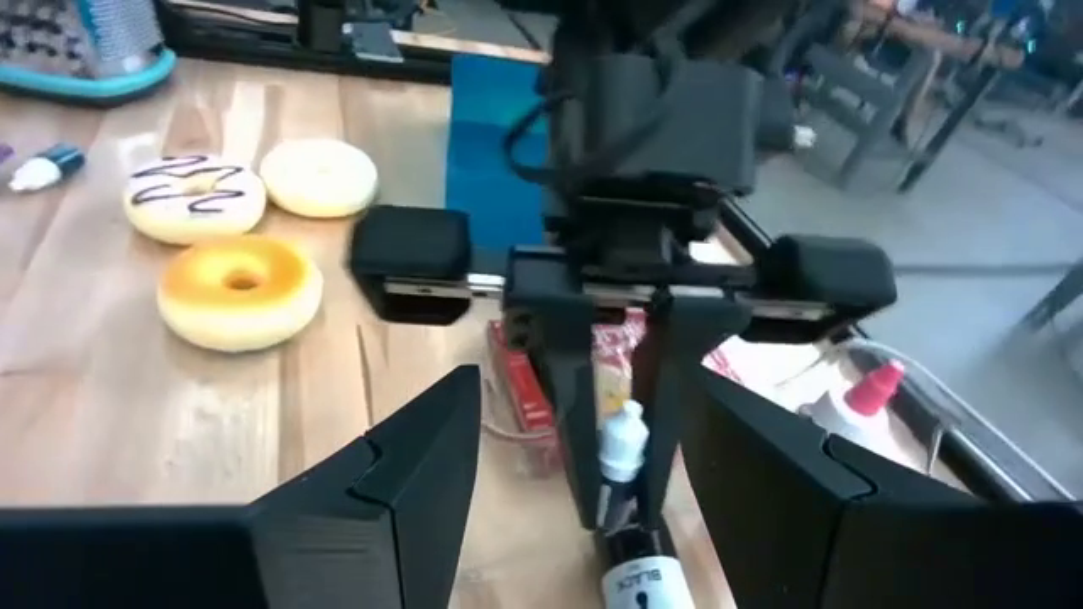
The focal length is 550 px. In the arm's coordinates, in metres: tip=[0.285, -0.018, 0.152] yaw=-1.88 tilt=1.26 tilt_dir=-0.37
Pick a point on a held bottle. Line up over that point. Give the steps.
Held bottle: pixel (626, 444)
Going straight down, the gripper lands: below the image
Gap right in the image: about 0.029 m
Gap up in the image: about 0.035 m
Image right, in the arm's axes = (cos(yaw), sin(yaw)) = (cos(-1.88), sin(-1.88)) = (-0.304, -0.953)
Image up, in the arm's axes = (-sin(yaw), cos(yaw)) = (0.953, -0.304)
Move = gap right * image right + gap up * image up = 0.029 * (-0.304, -0.953) + 0.035 * (0.953, -0.304) = (0.025, -0.038) m
New position = tip + move = (0.285, -0.018) + (0.025, -0.038) = (0.310, -0.056) m
Distance to move = sqrt(0.025^2 + (-0.038)^2) = 0.045 m
Lined up already (within 0.02 m)? 0.045 >= 0.02, so no
